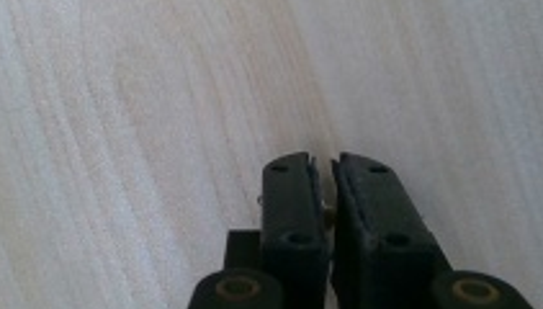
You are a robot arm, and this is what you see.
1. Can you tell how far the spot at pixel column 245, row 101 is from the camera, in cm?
11.5
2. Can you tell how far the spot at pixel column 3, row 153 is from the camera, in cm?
11.8
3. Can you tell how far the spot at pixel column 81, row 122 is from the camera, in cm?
11.7
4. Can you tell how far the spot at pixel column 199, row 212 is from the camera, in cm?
11.8
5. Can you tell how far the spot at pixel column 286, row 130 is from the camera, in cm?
11.6
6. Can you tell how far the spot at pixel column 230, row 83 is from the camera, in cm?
11.5
